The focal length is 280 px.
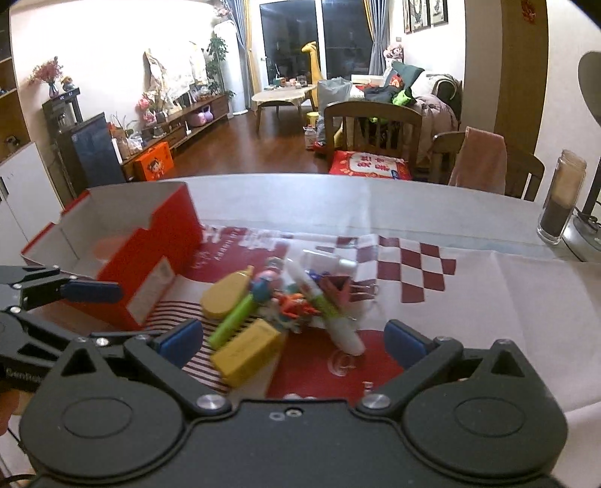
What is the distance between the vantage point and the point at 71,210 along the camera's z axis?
0.420 metres

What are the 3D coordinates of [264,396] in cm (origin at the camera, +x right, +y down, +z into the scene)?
(-3.0, 13.7, 25.1)

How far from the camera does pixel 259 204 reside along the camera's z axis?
1.719ft

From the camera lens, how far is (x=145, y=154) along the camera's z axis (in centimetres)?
238.1

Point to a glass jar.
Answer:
(562,197)

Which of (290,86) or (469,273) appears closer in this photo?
(469,273)

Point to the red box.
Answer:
[162, 240]

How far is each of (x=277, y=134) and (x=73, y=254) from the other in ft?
10.349

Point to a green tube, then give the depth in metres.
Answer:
[231, 321], 0.310 metres

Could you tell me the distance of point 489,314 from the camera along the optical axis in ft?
0.941

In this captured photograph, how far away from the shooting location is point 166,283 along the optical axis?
1.217 feet

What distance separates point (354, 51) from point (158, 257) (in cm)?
487.4

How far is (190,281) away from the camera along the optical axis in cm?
38.2

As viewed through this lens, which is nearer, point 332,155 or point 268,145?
point 332,155

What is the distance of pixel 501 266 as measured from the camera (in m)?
0.340

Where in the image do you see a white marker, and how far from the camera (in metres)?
(326, 308), 0.294 metres

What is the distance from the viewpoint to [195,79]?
3284mm

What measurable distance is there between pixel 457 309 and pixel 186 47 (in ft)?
14.275

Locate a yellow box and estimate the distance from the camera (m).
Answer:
(248, 350), 0.261 m

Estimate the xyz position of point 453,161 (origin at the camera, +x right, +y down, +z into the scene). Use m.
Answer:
(0.555, -0.332, 0.830)

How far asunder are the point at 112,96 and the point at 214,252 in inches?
113.97

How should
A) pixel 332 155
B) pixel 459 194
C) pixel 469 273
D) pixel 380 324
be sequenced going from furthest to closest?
pixel 332 155 → pixel 459 194 → pixel 469 273 → pixel 380 324
